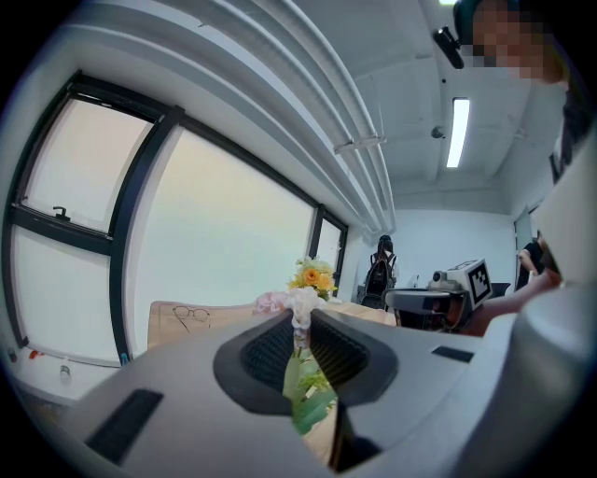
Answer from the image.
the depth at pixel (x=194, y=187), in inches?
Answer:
30.7in
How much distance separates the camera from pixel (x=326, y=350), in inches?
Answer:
3.1in
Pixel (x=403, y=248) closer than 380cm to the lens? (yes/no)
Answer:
Yes
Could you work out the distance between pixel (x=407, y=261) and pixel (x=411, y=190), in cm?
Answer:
172.2cm
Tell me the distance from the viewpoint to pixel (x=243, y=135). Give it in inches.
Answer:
31.9in
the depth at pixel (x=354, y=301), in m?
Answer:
2.354m
